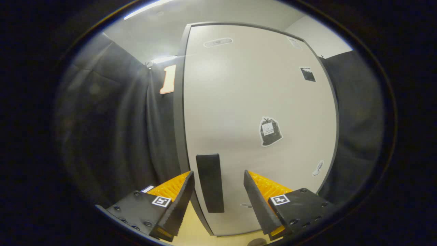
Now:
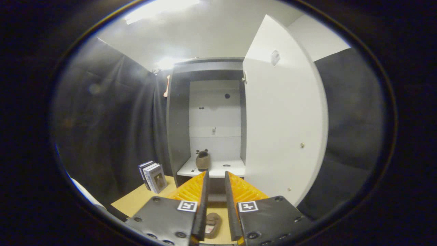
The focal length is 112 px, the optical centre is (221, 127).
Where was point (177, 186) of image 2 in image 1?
hidden
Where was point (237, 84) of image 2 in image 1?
hidden
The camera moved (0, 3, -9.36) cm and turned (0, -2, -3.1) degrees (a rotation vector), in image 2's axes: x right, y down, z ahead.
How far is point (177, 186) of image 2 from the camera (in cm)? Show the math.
Same point in image 1: hidden, so can't triangulate
Estimated depth ≈ 47.9 cm
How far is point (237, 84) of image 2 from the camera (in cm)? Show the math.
Same point in image 1: hidden, so can't triangulate
Estimated depth ≈ 71.8 cm
